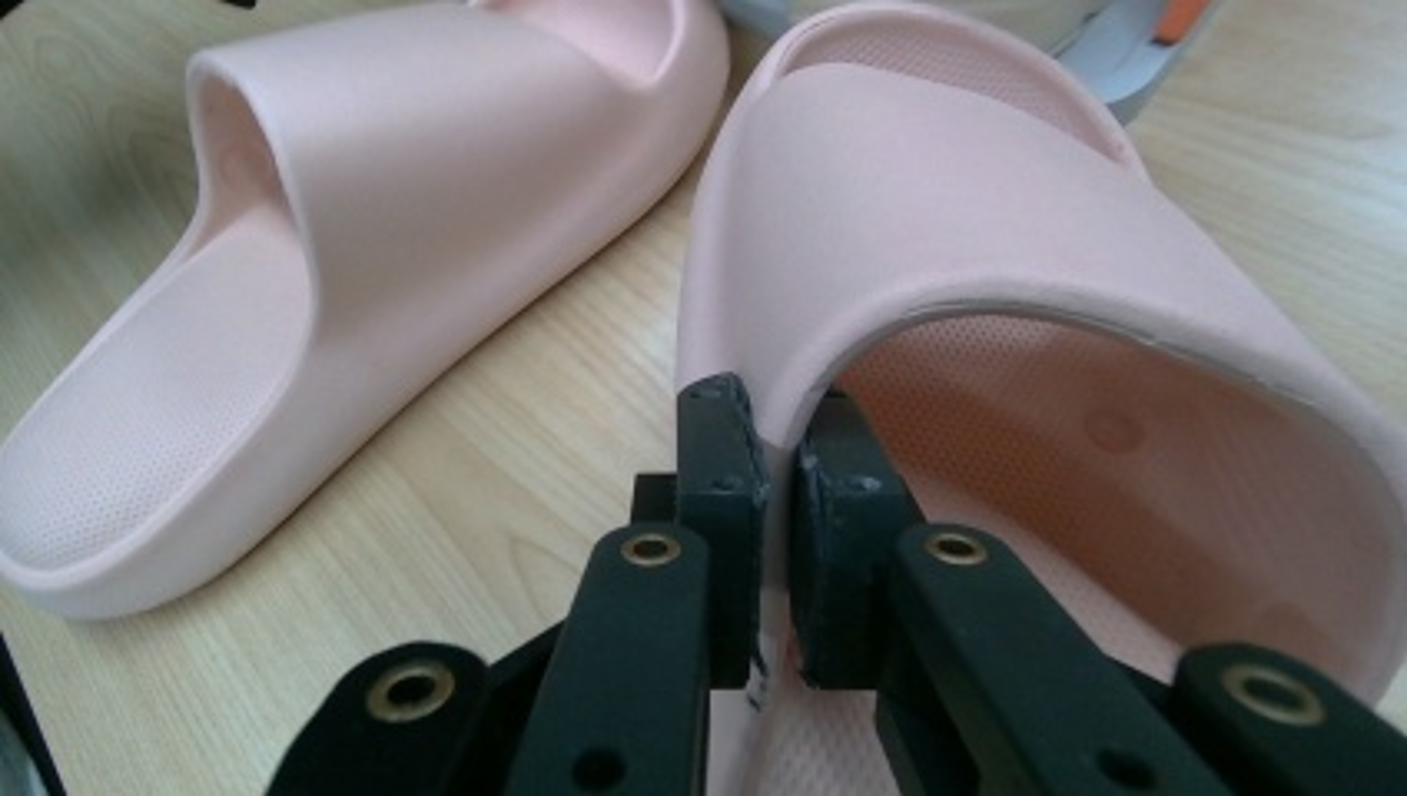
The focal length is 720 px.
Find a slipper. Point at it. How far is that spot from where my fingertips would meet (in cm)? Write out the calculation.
Where the fingertips would meet: pixel (759, 439), depth ≈ 11.2 cm
Slipper: pixel (443, 140), depth ≈ 17.5 cm
Forward = object depth - fingertip depth = 17.5 - 11.2 = 6.3 cm
Right of the fingertips ≈ -7.2 cm
Down from the fingertips ≈ -6.9 cm
Distance = √(forward² + right² + down²) = √(6.3² + (-7.2)² + (-6.9)²) = 11.8 cm
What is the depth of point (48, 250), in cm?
29.0
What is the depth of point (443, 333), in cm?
20.3
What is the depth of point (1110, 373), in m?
0.134
